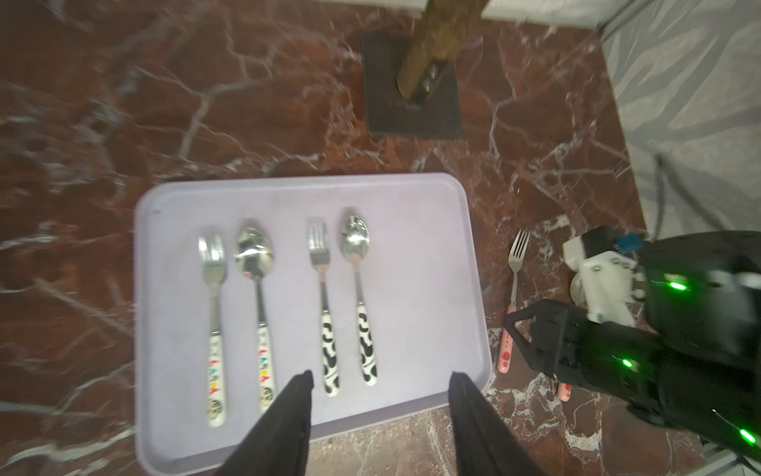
Input: Does the fork @ x=318, y=230 sit on the left-hand side of the gripper in this picture? Reply YES or NO.
Output: YES.
Input: Determine whether the spoon @ x=355, y=235 is positioned to the right of the gripper in the frame. Reply YES or NO.
Output: NO.
Input: Advance the TCP 40 cm along its approach direction: would it remain short of the fork @ x=318, y=230? Reply YES or NO.
Output: NO.
Input: For this image, determine the depth of the spoon @ x=355, y=235. In centimetres, please.
Output: 32.3 cm.
